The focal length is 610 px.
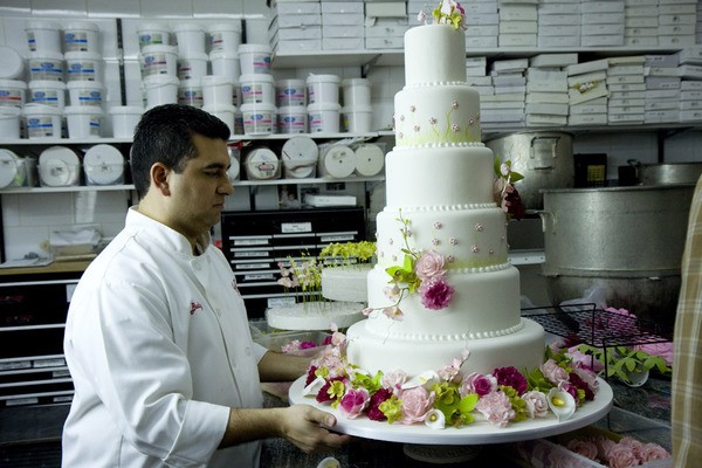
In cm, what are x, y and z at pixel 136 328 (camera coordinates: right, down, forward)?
(-46, 20, 130)

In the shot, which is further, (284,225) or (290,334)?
(284,225)

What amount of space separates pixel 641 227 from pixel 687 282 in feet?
6.14

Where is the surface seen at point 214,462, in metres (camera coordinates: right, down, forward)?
(-0.33, 0.56, 1.49)

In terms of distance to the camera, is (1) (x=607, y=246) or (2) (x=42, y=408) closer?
(1) (x=607, y=246)

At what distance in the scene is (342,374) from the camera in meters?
1.50

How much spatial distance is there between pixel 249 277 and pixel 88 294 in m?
2.29

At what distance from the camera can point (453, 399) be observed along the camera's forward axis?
1.33 meters

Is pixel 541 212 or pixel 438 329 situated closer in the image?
pixel 438 329

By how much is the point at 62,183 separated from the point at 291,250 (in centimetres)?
145

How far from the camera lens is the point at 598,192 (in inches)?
97.0

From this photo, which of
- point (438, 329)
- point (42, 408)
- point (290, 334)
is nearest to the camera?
point (438, 329)

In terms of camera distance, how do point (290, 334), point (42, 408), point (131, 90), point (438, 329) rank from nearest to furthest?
point (438, 329) → point (290, 334) → point (42, 408) → point (131, 90)

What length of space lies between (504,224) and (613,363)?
0.66m

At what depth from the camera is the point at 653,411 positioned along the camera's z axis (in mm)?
1623

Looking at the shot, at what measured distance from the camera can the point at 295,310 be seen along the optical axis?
2441 millimetres

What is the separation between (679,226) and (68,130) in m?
3.44

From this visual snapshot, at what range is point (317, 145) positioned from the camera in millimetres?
3977

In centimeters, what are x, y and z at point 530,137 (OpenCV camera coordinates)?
(99, -53, 333)

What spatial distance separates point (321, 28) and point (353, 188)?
3.67 feet

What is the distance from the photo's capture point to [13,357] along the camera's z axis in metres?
3.48

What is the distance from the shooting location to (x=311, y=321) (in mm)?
2205

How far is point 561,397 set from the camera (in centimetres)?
135
